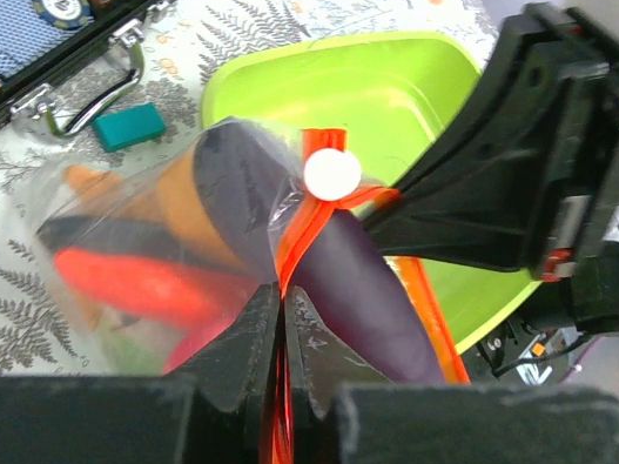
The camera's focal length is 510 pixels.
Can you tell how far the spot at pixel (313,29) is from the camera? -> 54.8 centimeters.
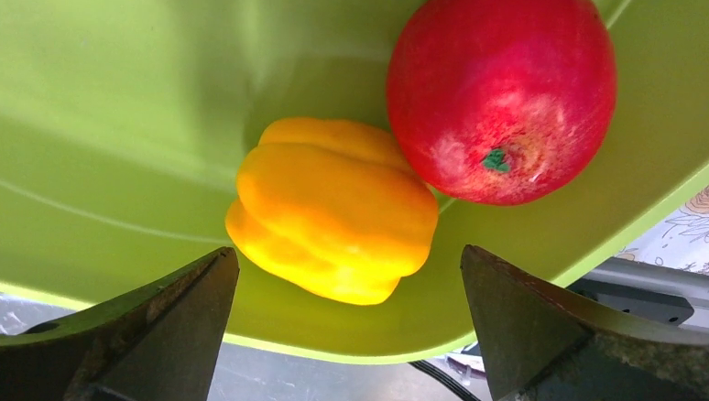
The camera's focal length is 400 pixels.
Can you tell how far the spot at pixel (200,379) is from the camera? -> 11.3 centimeters.
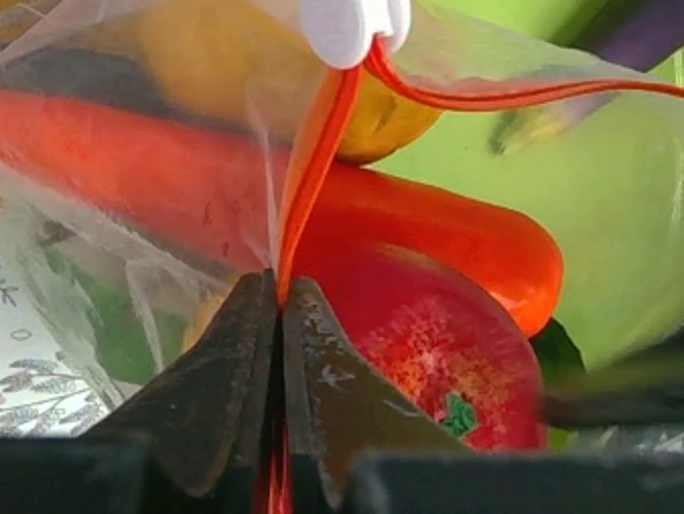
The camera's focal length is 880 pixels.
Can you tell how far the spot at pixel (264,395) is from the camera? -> 9.6 centimeters.
